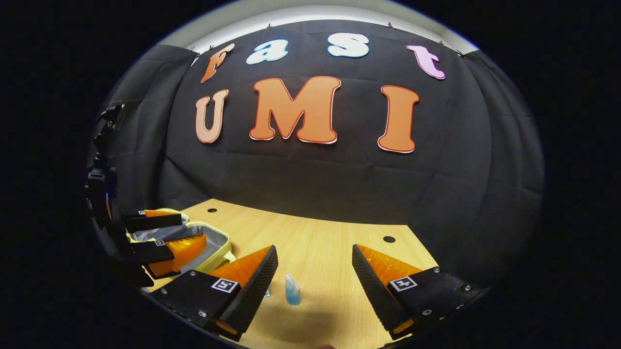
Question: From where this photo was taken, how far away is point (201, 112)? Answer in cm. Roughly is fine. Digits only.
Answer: 60

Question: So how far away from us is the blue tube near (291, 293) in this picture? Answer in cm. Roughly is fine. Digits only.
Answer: 21

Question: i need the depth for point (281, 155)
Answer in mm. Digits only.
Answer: 592

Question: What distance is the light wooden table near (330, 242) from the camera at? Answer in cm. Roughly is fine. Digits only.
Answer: 51

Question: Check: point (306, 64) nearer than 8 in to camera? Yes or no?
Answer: no

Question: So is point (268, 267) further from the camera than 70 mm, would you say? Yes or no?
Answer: yes

